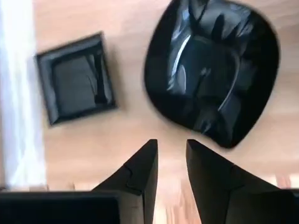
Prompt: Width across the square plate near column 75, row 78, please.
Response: The physical width of the square plate near column 75, row 78 comes out to 5.6 cm.

